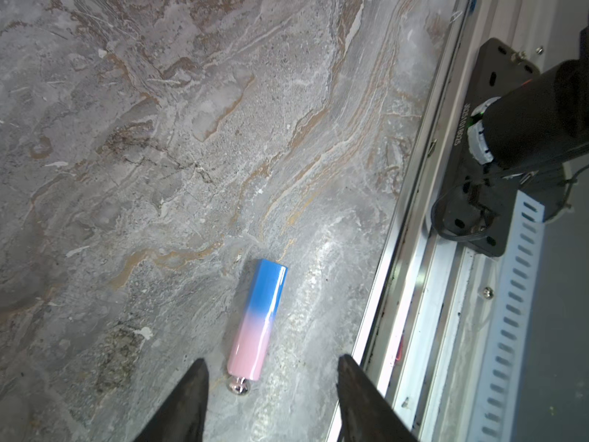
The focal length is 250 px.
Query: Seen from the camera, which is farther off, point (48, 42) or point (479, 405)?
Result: Point (479, 405)
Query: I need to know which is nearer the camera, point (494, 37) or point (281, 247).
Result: Point (281, 247)
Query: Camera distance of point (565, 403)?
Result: 24.2cm
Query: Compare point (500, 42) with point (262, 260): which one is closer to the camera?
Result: Point (262, 260)
